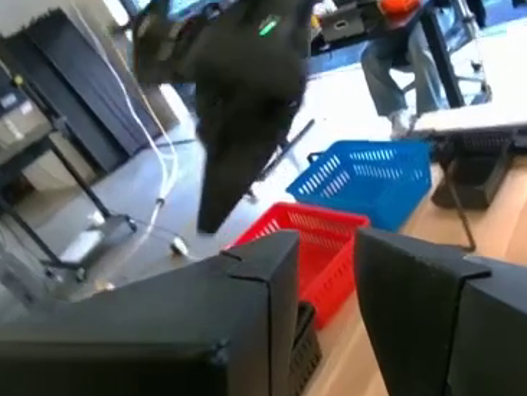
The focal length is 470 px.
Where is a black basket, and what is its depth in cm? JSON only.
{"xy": [473, 154], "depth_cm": 74.8}
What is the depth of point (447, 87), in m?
2.072
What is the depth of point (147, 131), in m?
3.731
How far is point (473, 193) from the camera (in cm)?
64.8
